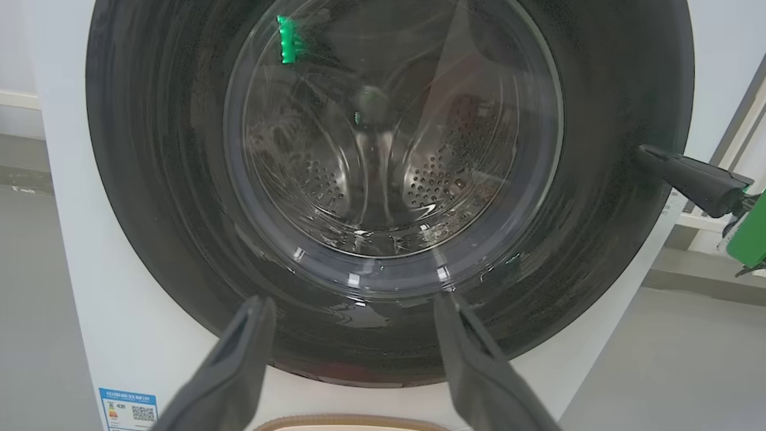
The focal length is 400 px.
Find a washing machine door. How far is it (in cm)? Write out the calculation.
Pixel: (608, 69)
Endpoints: (98, 166), (639, 166)
Span in pixels = 639 - 98 = 541 px
Physical span ≈ 44.5 cm
Depth = focal length × physical span / span in pixels = 400 × 44.5 / 541 = 32.9 cm
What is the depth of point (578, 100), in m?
0.32
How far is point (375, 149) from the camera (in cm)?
38.8
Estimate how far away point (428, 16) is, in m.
0.32
